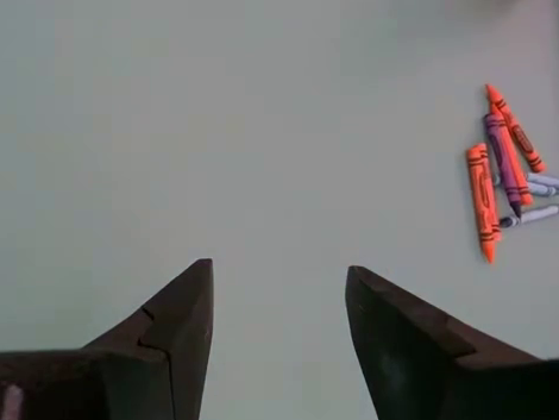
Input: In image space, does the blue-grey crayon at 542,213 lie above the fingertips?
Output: Yep.
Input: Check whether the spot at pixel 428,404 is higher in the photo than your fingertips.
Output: Nope.
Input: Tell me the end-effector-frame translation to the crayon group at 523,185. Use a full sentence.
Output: Move the gripper 21.1 centimeters right, 3.0 centimeters down and 20.3 centimeters forward.
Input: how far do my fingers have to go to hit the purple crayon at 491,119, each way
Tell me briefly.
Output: That's 19.5 centimeters right, 1.8 centimeters up and 23.7 centimeters forward.
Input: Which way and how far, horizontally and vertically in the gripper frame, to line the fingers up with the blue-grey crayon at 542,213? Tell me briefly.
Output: Move the gripper 24.3 centimeters right and 5.9 centimeters down.
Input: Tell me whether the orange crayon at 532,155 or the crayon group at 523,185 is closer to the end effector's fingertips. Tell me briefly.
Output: The closer one is the crayon group.
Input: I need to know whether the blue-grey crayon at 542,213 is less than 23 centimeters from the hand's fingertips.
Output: nope
